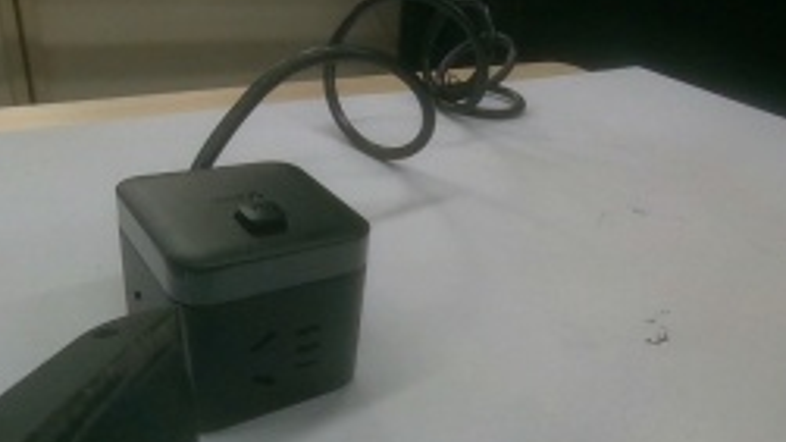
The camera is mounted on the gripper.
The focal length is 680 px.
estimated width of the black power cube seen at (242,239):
3 inches
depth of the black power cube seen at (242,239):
7 inches
